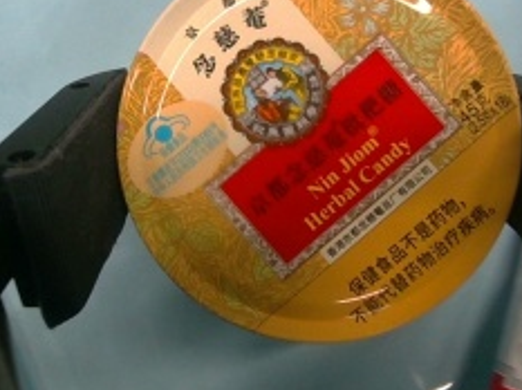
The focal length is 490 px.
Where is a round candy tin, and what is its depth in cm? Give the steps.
Position in the image: (319, 133)
Edge pixels: (119, 140), (520, 140)
Size in the image = 520 - 119 = 401 px
Physical size ~ 6.3 cm
Distance from the camera = focal length * physical size / size in the image = 490 * 6.3 / 401 = 7.7 cm
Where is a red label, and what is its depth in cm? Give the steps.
Position in the image: (299, 187)
Edge pixels: (253, 227), (412, 88)
Size in the image = sqrt((412 - 253)**2 + (227 - 88)**2) = 211 px
Physical size ~ 3.3 cm
Distance from the camera = focal length * physical size / size in the image = 490 * 3.3 / 211 = 7.7 cm
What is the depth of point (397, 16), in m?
0.074
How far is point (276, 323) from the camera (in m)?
0.078
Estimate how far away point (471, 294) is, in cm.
12.0
